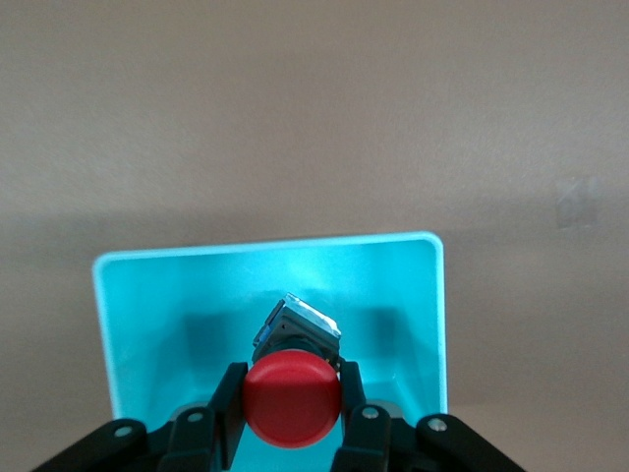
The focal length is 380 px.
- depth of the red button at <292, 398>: 141 millimetres.
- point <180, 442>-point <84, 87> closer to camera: Point <180, 442>.
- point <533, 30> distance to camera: 210 millimetres.
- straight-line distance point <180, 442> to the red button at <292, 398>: 49 millimetres.
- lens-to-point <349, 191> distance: 220 millimetres.
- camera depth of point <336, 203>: 221 millimetres.
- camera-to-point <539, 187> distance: 221 millimetres.
